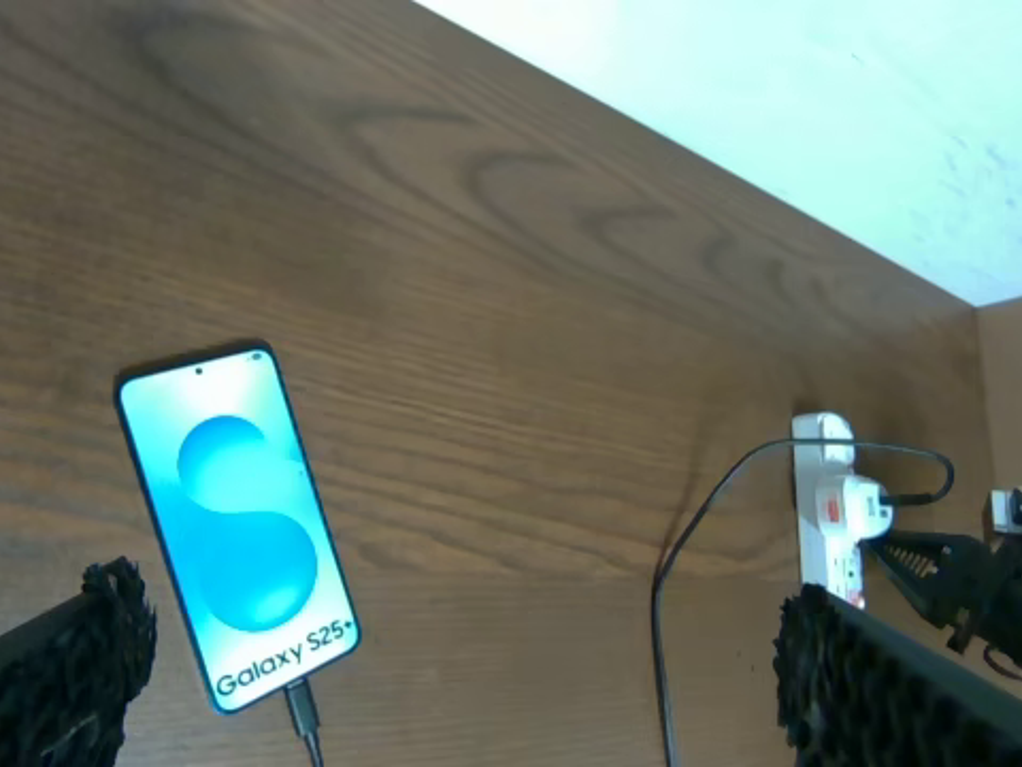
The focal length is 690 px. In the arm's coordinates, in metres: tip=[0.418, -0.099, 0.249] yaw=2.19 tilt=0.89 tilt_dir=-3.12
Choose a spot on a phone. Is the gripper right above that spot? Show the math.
Phone: at (220, 461)
Going straight down, the gripper lands at: (123, 575)
Error right in the image ≈ 0.033 m
Error up in the image ≈ 0.051 m
Image right, in the arm's axes = (cos(yaw), sin(yaw)) = (cos(2.19), sin(2.19)) = (-0.580, 0.814)
Image up, in the arm's axes = (-sin(yaw), cos(yaw)) = (-0.814, -0.580)
Move = error right · image right + error up · image up = 0.033 · (-0.580, 0.814) + 0.051 · (-0.814, -0.580) = (-0.061, -0.003) m
New position = tip + move = (0.418, -0.099) + (-0.061, -0.003) = (0.357, -0.102) m
Length of the move = √((-0.061)² + (-0.003)²) = 0.061 m
Lined up (within 0.02 m)? 0.061 ≥ 0.02, so no
